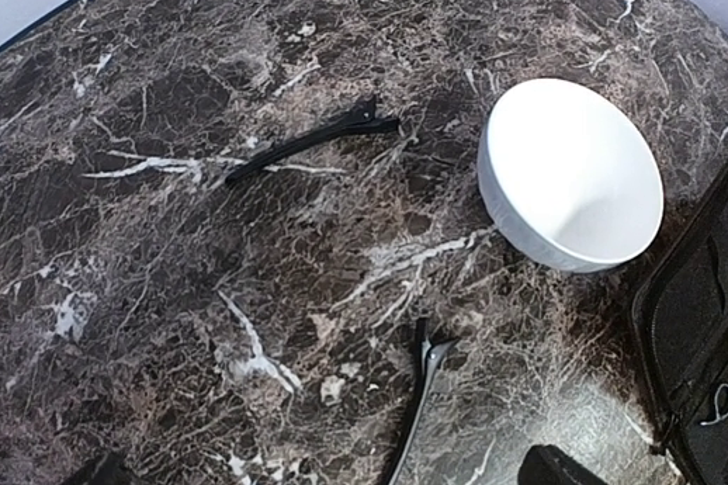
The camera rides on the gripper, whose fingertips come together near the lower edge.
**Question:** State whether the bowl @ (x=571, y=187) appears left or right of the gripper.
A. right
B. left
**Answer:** A

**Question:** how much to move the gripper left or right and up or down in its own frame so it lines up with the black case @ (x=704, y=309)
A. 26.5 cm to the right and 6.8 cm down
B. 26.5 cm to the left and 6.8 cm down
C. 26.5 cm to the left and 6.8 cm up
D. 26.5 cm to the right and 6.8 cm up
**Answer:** A

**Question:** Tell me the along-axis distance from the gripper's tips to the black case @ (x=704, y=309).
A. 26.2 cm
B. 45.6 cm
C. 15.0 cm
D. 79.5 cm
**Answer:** C

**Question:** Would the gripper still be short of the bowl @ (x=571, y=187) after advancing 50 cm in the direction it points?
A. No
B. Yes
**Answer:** A

